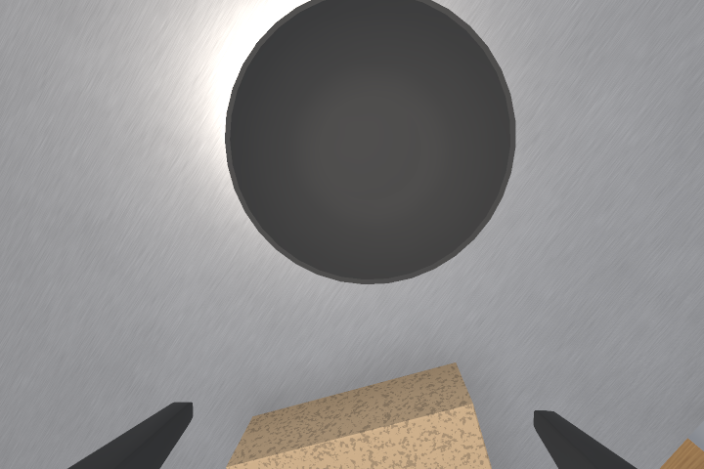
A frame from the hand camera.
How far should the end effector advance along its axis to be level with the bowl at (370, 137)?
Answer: 15 centimetres
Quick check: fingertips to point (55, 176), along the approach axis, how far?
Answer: 16 centimetres
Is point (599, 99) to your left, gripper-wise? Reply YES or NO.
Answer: NO
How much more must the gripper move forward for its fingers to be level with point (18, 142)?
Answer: 16 centimetres
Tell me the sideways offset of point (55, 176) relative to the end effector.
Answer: Left by 22 centimetres
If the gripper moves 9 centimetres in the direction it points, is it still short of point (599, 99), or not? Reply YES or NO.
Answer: YES
